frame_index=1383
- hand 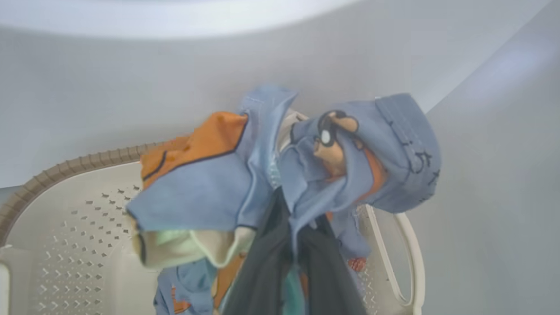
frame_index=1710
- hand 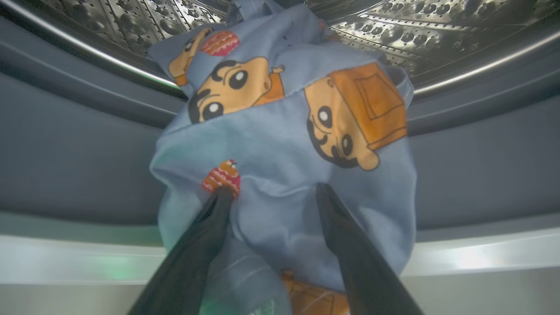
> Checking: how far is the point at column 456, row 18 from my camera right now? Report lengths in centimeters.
23.1
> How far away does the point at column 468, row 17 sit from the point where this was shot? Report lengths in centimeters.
22.0
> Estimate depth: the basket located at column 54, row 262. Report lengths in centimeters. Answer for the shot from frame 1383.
24.2
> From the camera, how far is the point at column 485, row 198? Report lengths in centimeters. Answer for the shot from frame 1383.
42.6
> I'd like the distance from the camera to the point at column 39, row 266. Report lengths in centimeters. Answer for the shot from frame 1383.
22.6
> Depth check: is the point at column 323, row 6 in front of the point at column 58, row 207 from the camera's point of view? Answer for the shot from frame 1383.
Yes
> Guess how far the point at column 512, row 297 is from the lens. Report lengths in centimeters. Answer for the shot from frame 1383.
36.7
